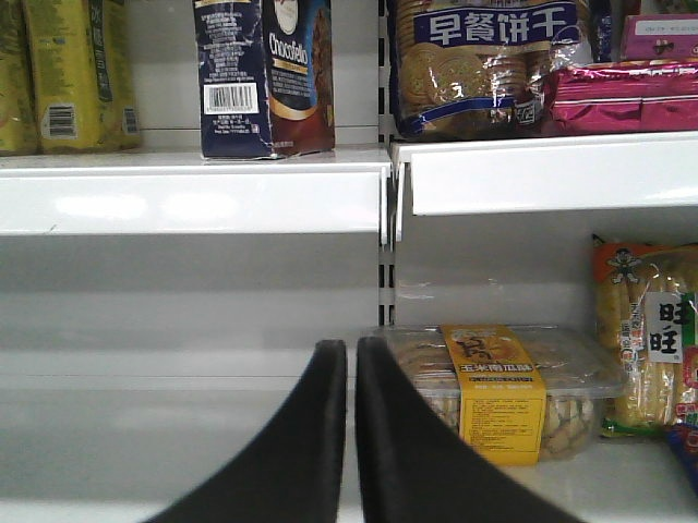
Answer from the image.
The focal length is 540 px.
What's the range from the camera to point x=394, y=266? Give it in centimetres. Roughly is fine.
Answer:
Approx. 61 centimetres
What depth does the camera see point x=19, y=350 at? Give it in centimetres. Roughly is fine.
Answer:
Approx. 67 centimetres
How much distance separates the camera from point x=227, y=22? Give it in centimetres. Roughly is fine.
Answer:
Approx. 28 centimetres
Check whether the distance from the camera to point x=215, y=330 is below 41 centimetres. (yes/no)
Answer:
No
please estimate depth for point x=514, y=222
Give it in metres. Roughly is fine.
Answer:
Approx. 0.59 metres
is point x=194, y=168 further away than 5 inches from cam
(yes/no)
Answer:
Yes
